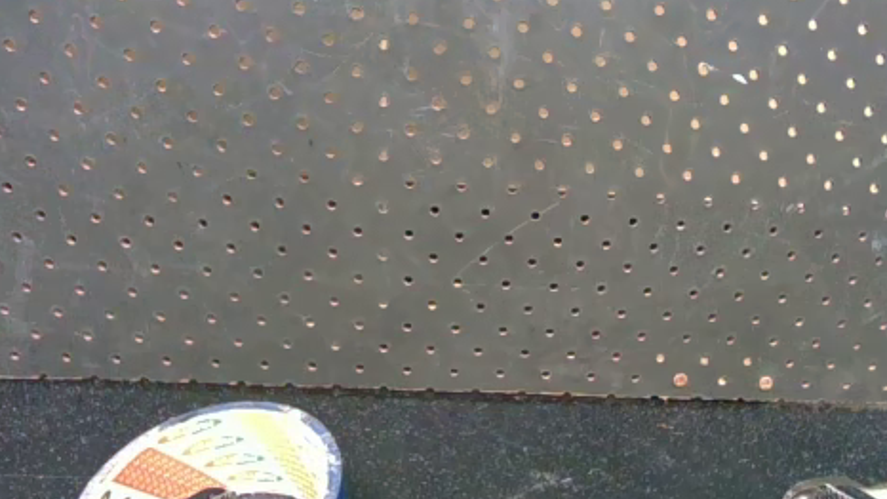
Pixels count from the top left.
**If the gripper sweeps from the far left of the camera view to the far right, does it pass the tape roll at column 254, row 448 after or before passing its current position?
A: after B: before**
B: before

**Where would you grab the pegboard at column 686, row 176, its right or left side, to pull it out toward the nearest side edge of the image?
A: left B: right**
B: right

